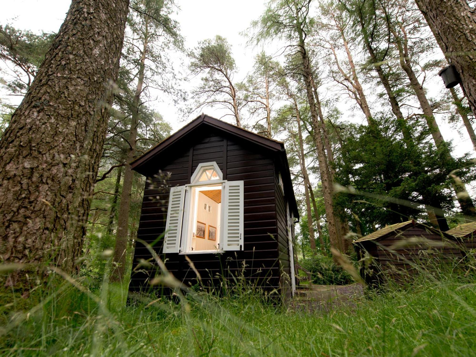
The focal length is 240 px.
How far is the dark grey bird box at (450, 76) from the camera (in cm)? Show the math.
Edges: (444, 67), (455, 85)
True size ~ 27.2 cm
Size in pixels = sqrt((455 - 444)**2 + (85 - 67)**2) = 21 px
Distance = focal length * true size / size in pixels = 240 * 27.2 / 21 = 310.9 cm
